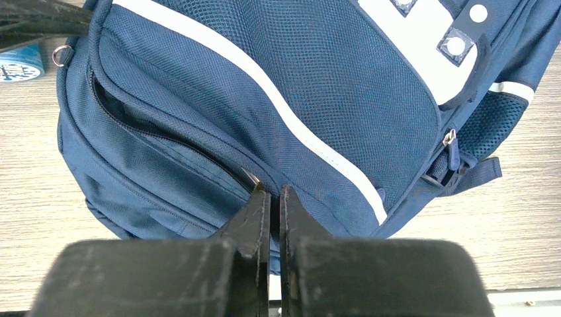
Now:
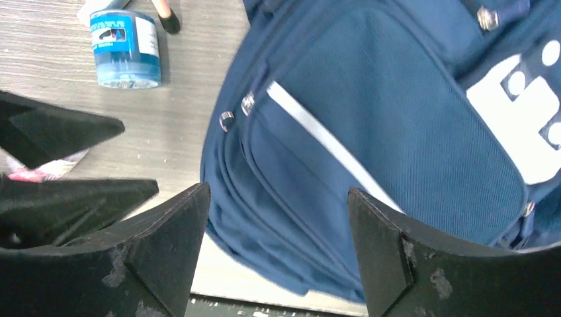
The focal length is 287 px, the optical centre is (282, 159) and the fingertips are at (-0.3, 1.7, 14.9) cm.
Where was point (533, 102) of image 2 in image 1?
[426, 18]
